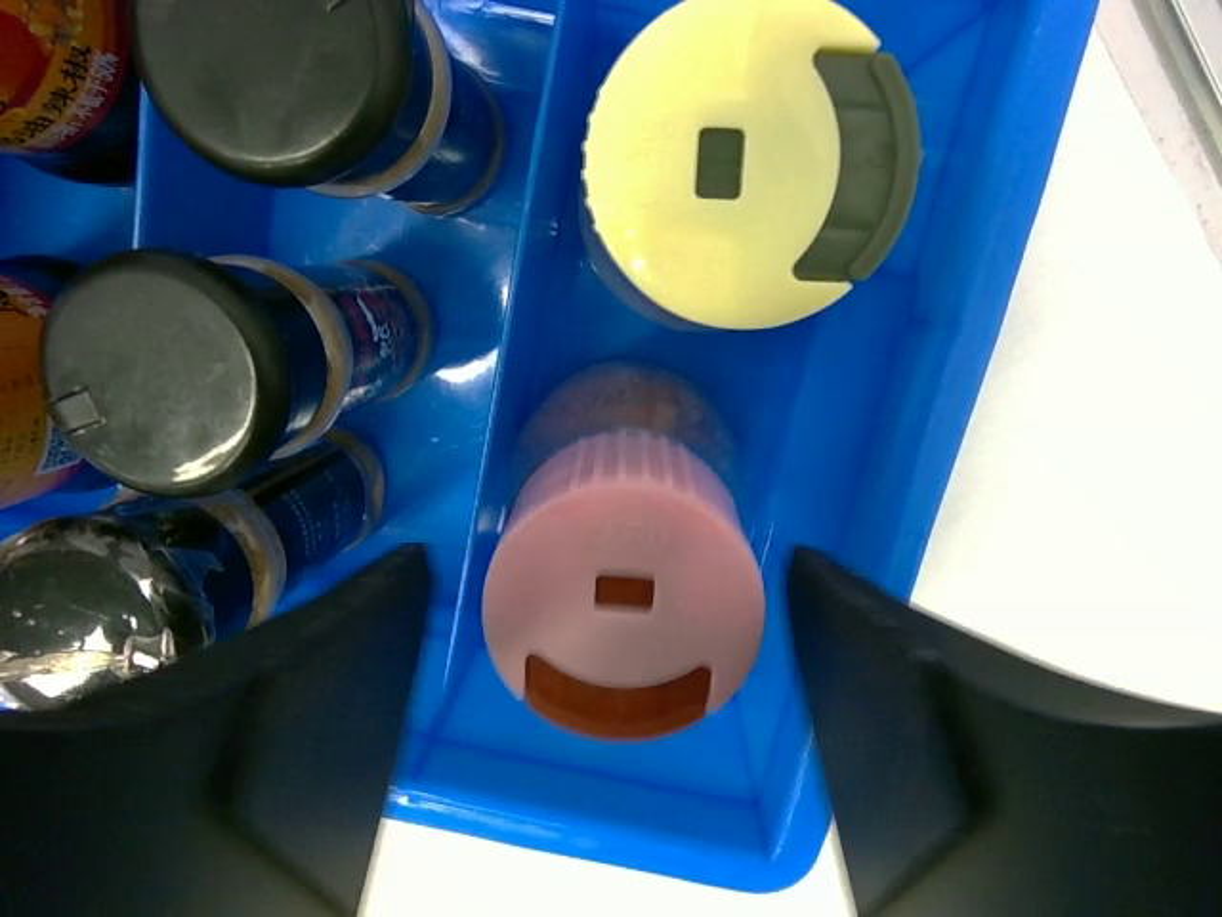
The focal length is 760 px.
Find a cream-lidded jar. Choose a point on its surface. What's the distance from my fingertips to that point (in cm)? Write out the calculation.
Where the fingertips would meet: pixel (604, 561), depth ≈ 14.9 cm
Cream-lidded jar: pixel (734, 163), depth ≈ 10.3 cm
Ahead = object depth − fingertip depth = 10.3 − 14.9 = -4.6 cm
Right of the fingertips ≈ 1.8 cm
Down from the fingertips ≈ -6.1 cm
Distance = √(ahead² + right² + down²) = √((-4.6)² + 1.8² + (-6.1)²) = 7.8 cm
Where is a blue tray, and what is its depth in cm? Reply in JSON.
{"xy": [573, 818], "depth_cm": 16.6}
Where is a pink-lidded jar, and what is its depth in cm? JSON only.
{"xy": [621, 612], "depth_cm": 11.8}
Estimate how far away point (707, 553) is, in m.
0.115
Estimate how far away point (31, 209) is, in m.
0.217
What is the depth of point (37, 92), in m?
0.149
